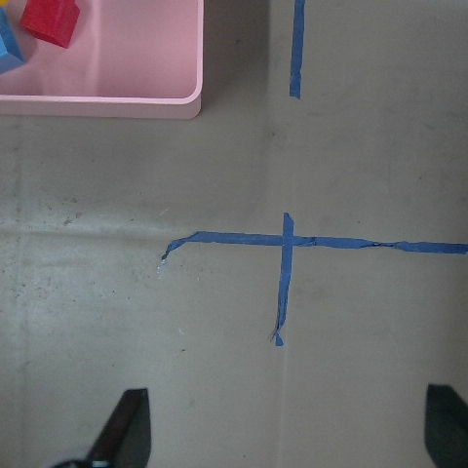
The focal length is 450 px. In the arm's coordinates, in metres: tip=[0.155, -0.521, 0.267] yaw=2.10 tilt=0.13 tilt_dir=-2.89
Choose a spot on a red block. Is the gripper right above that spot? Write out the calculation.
Red block: at (49, 19)
Going straight down, the gripper lands at: (255, 298)
Error right in the picture ≈ -0.170 m
Error up in the picture ≈ 0.243 m
Picture right, in the arm's axes = (cos(yaw), sin(yaw)) = (cos(2.10), sin(2.10)) = (-0.505, 0.863)
Picture up, in the arm's axes = (-sin(yaw), cos(yaw)) = (-0.863, -0.505)
Move = error right × picture right + error up × picture up = -0.170 × (-0.505, 0.863) + 0.243 × (-0.863, -0.505) = (-0.124, -0.269) m
Goal = tip + move = (0.155, -0.521) + (-0.124, -0.269) = (0.031, -0.790) m
Distance to move = √((-0.124)² + (-0.269)²) = 0.296 m
Lined up (within 0.02 m)? 0.296 ≥ 0.02, so no
